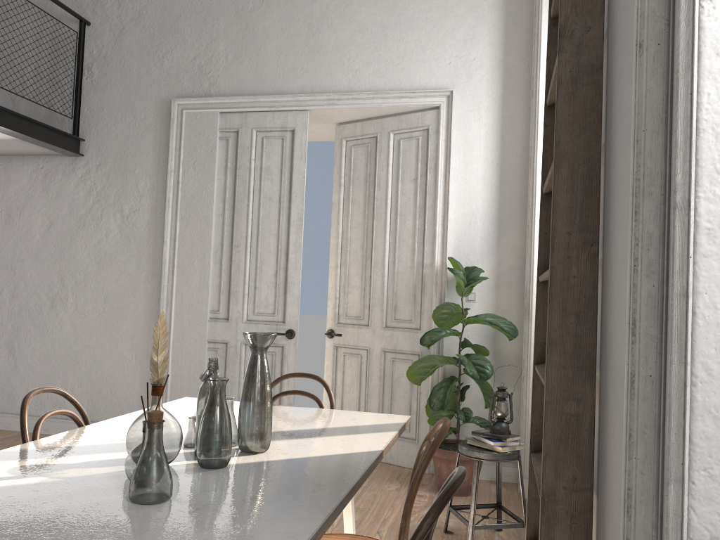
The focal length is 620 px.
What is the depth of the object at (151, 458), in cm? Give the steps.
Opposite edges: (156, 409), (150, 504)
Real size ≈ 23.2 cm
Apparent size = √((156 - 150)² + (504 - 409)²) = 95 px
Distance from the camera = focal length × real size / apparent size = 620 × 23.2 / 95 = 151.4 cm
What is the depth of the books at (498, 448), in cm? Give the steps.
Opposite edges: (466, 441), (522, 449)
Real size ≈ 30.8 cm
Apparent size = √((522 - 466)² + (449 - 441)²) = 57 px
Distance from the camera = focal length × real size / apparent size = 620 × 30.8 / 57 = 335.0 cm
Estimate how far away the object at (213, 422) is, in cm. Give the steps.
Opposite edges: (214, 378), (213, 468)
Real size ≈ 26.8 cm
Apparent size = √((214 - 213)² + (468 - 378)²) = 90 px
Distance from the camera = focal length × real size / apparent size = 620 × 26.8 / 90 = 184.6 cm
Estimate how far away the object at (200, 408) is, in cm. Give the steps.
Opposite edges: (218, 359), (194, 441)
Real size ≈ 26.8 cm
Apparent size = √((218 - 194)² + (441 - 359)²) = 85 px
Distance from the camera = focal length × real size / apparent size = 620 × 26.8 / 85 = 195.5 cm
